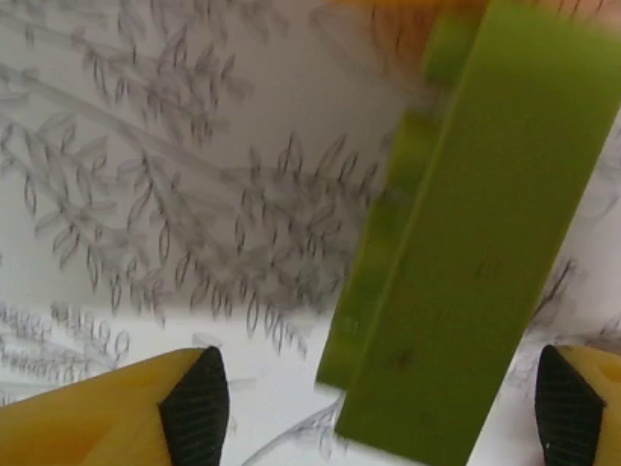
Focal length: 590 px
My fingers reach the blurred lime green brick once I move 1.3 centimetres to the right, 2.9 centimetres up and 0.7 centimetres back.
